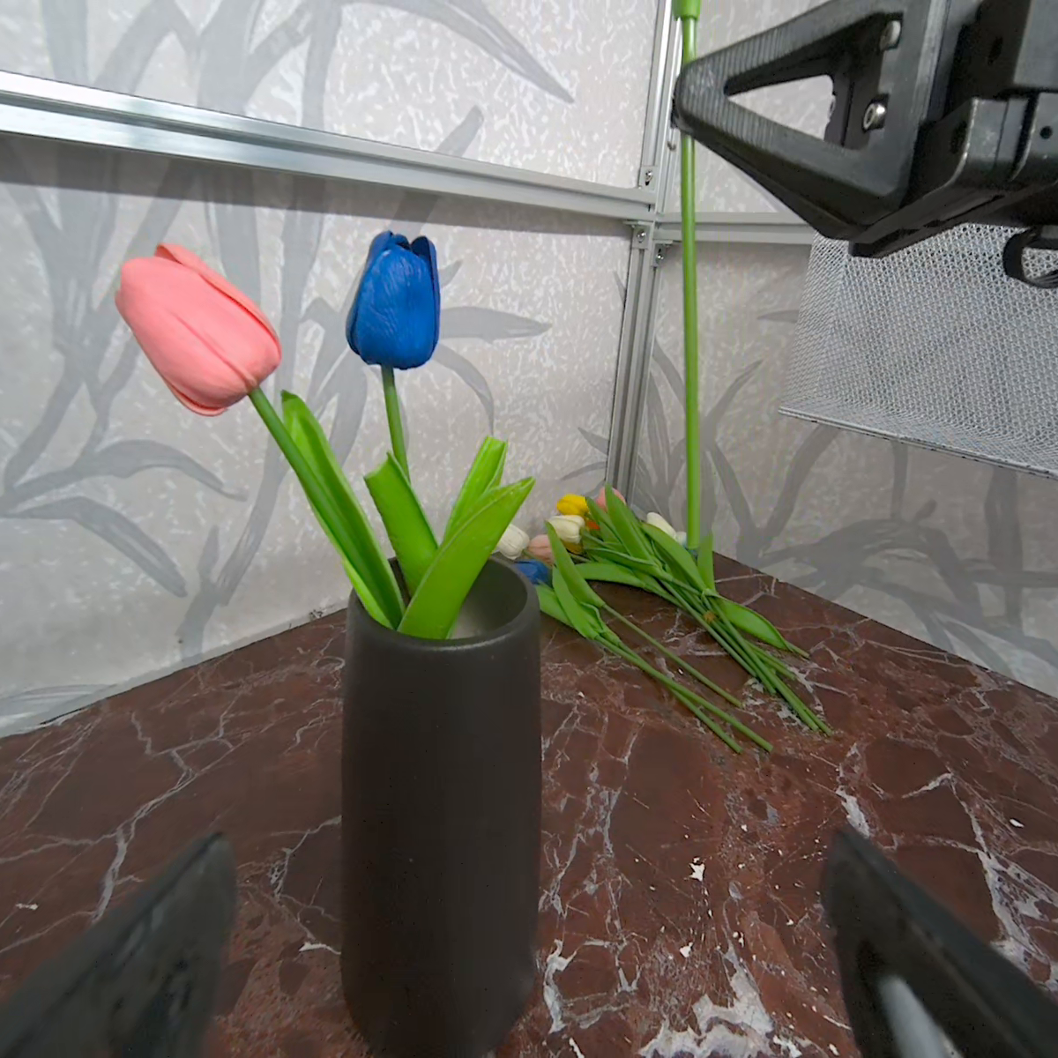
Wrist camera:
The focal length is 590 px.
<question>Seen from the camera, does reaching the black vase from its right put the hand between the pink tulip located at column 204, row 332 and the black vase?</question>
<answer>no</answer>
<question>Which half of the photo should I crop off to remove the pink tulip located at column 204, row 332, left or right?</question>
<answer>left</answer>
